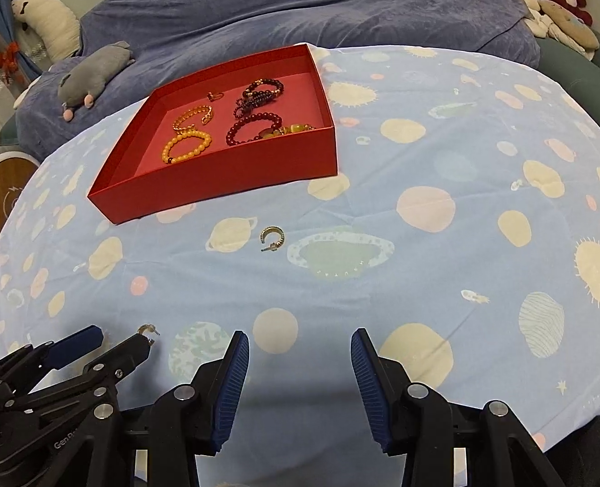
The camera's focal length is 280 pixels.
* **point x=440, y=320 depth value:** 15.6 centimeters
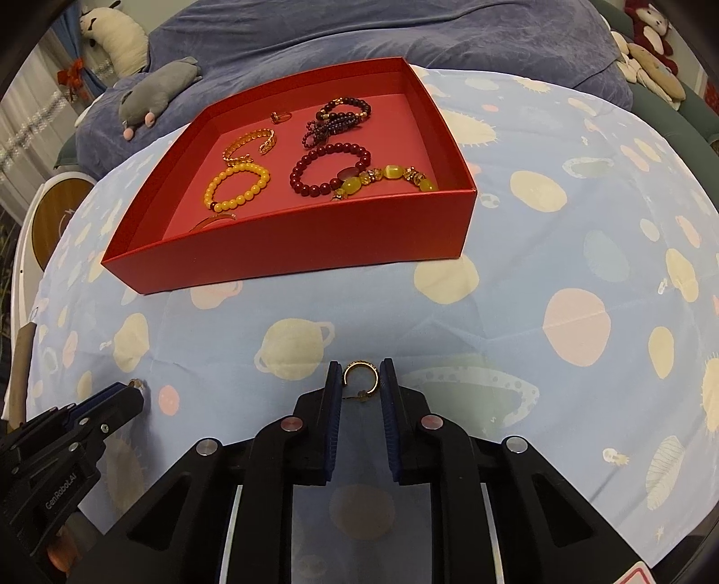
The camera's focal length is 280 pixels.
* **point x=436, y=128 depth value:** 14.9 centimeters
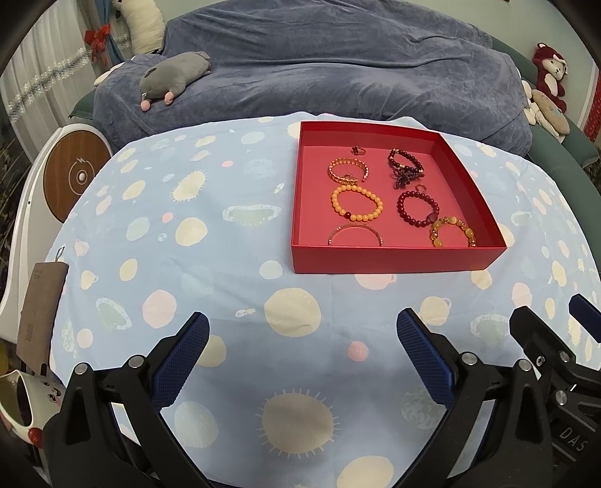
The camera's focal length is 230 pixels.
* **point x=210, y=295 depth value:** 22.5 centimeters
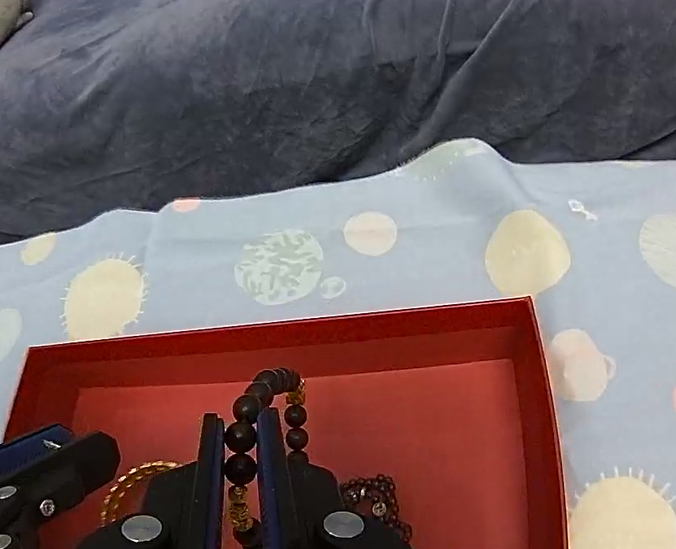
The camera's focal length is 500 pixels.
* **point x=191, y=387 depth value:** 24.8 centimeters
